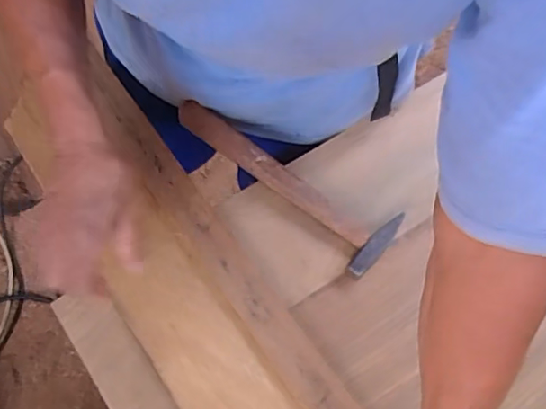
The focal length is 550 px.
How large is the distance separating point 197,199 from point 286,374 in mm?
214

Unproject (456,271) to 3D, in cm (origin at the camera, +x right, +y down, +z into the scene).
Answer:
(12.2, 4.7, 38.3)

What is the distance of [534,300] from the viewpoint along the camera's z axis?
0.373 metres

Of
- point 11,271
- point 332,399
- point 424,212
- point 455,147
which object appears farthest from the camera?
point 11,271

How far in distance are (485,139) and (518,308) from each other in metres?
0.135

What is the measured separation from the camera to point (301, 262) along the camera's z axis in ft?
1.959

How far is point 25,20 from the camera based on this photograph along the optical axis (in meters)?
0.447

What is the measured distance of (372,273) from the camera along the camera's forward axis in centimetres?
60.5

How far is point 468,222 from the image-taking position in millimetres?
355

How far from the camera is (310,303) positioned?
577 millimetres

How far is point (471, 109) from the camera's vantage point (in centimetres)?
29.9

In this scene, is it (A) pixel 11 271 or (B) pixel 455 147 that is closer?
(B) pixel 455 147

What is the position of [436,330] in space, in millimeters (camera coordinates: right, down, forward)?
(117, 93, 402)

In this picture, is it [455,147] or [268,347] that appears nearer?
[455,147]

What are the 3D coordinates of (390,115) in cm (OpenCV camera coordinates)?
(13.5, -10.0, 68.2)

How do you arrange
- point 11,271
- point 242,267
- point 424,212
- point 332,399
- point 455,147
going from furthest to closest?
point 11,271
point 424,212
point 242,267
point 332,399
point 455,147

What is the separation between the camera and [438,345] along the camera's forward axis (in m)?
0.401

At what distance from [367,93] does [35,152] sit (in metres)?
0.384

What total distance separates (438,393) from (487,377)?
41 mm

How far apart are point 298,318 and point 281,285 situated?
41mm

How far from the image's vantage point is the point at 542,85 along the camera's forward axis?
0.871 feet

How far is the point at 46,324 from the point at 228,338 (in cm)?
78.9

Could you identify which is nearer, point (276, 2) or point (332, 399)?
point (276, 2)
